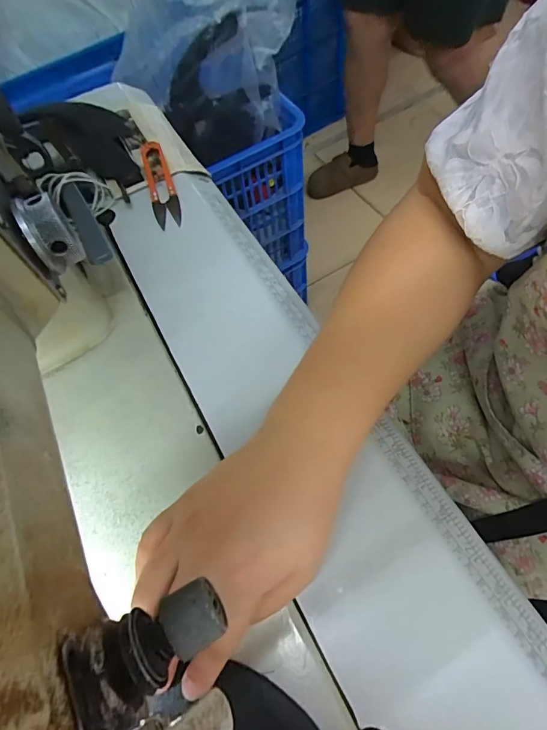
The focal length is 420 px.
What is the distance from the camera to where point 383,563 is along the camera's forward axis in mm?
256

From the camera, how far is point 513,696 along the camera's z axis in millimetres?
220

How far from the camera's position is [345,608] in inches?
9.79

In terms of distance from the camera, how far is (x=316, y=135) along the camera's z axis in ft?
4.783

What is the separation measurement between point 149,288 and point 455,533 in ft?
0.987

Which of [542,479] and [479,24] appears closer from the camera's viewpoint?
[542,479]

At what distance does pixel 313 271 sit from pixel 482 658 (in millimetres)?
1065

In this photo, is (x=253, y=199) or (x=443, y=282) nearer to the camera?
(x=443, y=282)

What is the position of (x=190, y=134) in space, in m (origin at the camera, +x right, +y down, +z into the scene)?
(-0.135, -0.378, 0.691)

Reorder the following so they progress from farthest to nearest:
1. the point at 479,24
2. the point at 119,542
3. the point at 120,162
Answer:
1. the point at 479,24
2. the point at 120,162
3. the point at 119,542

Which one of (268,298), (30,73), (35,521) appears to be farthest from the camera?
(30,73)

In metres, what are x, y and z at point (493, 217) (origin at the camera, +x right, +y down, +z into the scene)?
(0.130, -0.087, 0.250)

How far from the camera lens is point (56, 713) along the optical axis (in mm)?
102

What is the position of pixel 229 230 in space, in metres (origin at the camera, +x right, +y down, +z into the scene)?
(-0.042, -0.128, 0.403)

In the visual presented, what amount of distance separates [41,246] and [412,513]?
10.26 inches

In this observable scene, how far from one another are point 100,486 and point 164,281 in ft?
0.585

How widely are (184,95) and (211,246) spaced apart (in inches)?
13.85

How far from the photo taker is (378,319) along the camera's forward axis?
25.8 cm

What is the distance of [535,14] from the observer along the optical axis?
220 mm

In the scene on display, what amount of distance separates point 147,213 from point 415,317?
0.917ft

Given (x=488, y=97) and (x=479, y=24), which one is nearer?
(x=488, y=97)

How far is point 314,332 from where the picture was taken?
1.136 ft

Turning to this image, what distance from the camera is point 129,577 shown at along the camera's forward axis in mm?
265
